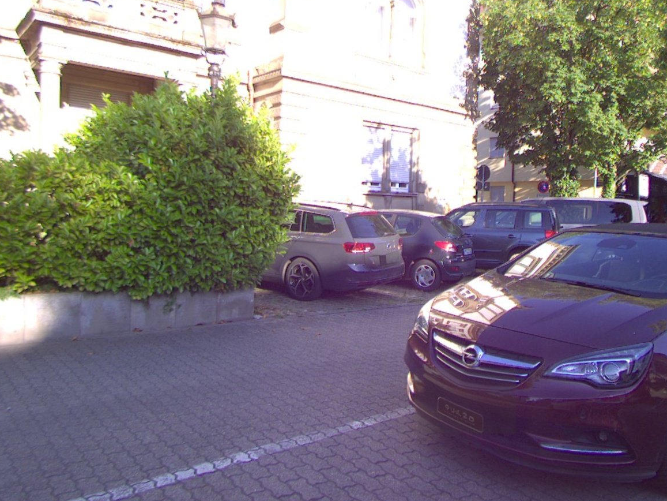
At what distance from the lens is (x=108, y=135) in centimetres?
641

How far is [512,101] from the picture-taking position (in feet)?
67.5

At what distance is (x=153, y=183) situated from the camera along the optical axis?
20.5 ft

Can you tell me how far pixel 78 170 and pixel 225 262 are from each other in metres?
1.81

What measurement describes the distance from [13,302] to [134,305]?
1147mm

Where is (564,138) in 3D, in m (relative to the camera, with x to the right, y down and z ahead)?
(8.15, -3.78, 19.59)

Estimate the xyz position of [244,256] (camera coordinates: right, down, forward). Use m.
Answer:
(-1.05, 0.06, 6.93)

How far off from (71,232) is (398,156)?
40.2 feet

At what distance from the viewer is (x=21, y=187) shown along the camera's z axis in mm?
5849

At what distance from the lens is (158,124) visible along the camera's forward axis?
6.24 metres

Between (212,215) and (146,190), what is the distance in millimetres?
759

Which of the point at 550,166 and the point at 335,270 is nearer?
the point at 335,270

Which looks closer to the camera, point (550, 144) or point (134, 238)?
point (134, 238)

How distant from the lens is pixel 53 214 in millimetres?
5778

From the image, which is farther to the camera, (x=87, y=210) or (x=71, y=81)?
(x=71, y=81)

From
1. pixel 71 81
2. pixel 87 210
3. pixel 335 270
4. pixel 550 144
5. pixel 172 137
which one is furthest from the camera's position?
pixel 550 144

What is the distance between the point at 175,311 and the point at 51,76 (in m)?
6.64

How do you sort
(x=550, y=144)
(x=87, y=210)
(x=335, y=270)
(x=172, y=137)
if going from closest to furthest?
(x=87, y=210)
(x=172, y=137)
(x=335, y=270)
(x=550, y=144)

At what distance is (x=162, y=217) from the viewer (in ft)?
20.2

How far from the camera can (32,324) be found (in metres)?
5.84

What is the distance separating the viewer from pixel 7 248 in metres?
5.52

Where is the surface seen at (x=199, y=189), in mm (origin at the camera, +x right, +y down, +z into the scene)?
(-1461, -655, 6350)

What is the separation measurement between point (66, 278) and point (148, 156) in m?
1.46
